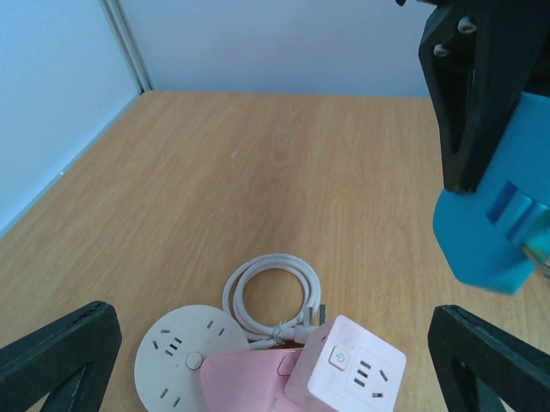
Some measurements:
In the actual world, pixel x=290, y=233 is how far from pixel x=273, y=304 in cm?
Around 10.0 cm.

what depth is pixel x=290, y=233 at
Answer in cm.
Looks like 43.2 cm.

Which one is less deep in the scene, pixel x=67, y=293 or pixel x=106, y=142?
Pixel x=67, y=293 is closest.

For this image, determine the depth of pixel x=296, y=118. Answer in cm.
61.2 cm, roughly.

